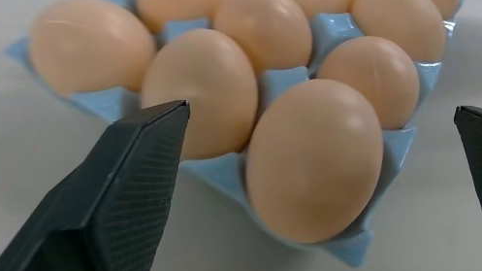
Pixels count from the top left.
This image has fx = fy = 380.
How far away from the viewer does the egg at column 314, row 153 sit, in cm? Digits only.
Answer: 9.6
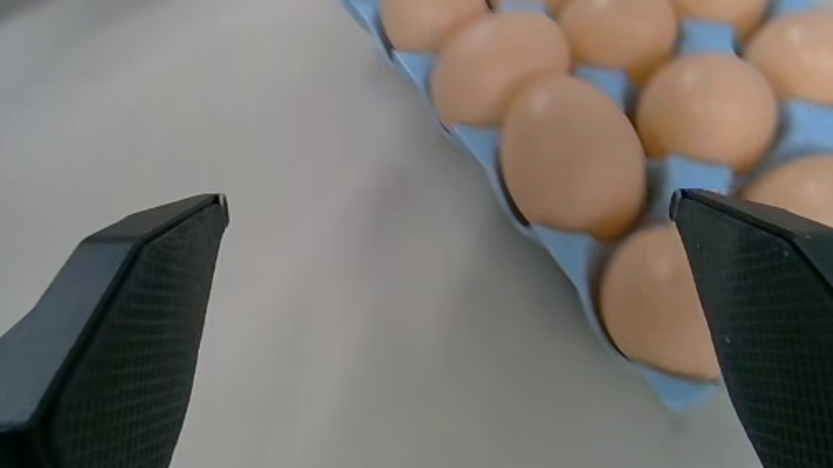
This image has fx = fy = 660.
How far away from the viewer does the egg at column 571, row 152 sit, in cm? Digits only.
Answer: 18.4
